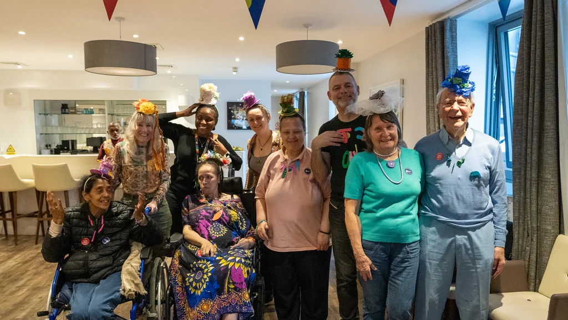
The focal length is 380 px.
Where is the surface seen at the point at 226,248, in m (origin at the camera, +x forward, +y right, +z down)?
(2.40, -0.36, 0.56)

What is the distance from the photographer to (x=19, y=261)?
4336mm

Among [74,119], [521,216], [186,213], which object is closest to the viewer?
[186,213]

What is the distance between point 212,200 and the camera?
2.54 meters

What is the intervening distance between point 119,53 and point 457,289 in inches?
135

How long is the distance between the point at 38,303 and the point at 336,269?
2645 millimetres

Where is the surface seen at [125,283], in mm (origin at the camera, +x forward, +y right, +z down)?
(2162, -903, 701)

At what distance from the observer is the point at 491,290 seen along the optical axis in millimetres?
2475

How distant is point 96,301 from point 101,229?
1.37 feet

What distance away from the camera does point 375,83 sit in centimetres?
691

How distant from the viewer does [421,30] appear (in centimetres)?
516

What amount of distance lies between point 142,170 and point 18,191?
3831 mm

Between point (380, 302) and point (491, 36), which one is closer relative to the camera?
point (380, 302)

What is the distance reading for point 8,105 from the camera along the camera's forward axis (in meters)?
8.38

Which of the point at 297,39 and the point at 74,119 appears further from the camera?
the point at 74,119

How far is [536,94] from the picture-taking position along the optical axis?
110 inches

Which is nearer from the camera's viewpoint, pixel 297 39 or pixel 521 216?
pixel 521 216

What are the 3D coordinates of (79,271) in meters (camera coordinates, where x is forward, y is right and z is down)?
(2.21, -1.19, 0.65)

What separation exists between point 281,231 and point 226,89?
335 inches

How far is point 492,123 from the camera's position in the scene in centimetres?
442

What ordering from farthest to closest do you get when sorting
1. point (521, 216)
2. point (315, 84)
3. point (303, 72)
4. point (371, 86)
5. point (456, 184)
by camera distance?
point (315, 84), point (371, 86), point (303, 72), point (521, 216), point (456, 184)

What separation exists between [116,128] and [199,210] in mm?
3211

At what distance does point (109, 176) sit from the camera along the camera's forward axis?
2383mm
